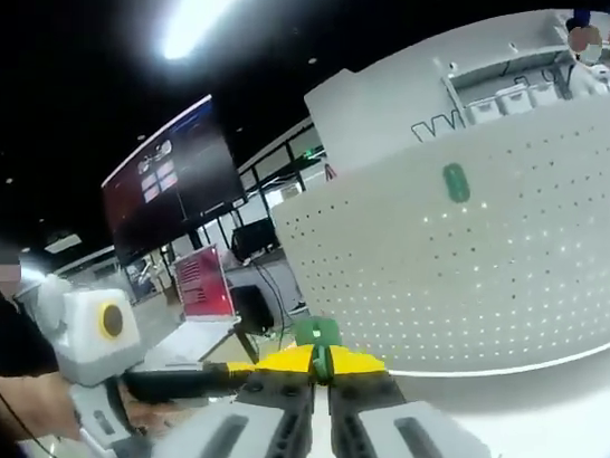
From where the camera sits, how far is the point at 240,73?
209.1cm

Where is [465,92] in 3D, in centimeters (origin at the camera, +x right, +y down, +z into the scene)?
(162.3, -144.0, 171.5)

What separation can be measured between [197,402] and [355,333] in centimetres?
32.0

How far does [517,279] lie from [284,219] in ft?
1.266

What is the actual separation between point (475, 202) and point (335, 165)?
9.592 feet

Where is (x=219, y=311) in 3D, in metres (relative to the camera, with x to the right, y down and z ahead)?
(-0.279, 0.263, 0.697)

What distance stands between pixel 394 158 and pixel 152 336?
4.619m

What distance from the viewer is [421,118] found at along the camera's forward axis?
2.219 meters

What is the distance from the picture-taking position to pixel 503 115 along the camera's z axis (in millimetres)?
1266

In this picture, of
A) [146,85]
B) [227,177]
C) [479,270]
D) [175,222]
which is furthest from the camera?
[146,85]

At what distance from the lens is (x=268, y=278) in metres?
2.553

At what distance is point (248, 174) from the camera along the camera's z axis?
5.061 m

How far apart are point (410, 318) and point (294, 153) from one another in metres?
4.118

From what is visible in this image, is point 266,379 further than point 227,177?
No

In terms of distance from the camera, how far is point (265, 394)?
0.198 ft

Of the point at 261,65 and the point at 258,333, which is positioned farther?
the point at 258,333

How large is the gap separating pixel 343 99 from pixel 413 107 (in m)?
0.915

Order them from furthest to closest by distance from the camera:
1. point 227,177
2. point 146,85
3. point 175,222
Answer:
point 146,85
point 175,222
point 227,177

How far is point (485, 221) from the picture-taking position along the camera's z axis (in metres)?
0.218

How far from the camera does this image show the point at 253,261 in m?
2.953

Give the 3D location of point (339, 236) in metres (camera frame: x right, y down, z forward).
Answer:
(0.052, 0.011, 0.360)

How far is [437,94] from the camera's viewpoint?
2.011 meters

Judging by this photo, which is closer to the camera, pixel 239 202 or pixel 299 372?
pixel 299 372
